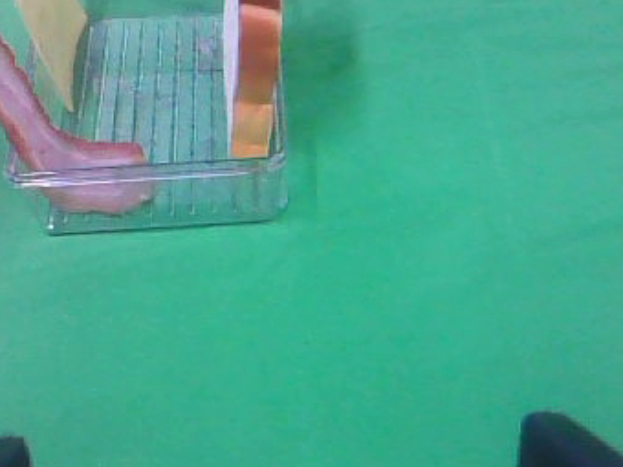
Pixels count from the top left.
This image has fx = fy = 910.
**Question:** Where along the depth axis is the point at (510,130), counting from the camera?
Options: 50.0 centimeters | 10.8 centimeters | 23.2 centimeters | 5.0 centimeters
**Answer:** 50.0 centimeters

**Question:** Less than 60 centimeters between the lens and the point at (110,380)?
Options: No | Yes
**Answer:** Yes

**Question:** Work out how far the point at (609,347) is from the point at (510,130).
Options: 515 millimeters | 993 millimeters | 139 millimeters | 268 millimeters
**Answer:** 139 millimeters

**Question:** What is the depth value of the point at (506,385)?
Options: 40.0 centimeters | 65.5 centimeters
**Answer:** 40.0 centimeters

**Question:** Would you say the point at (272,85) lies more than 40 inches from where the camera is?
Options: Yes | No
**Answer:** No

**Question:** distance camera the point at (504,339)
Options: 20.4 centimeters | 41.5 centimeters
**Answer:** 41.5 centimeters

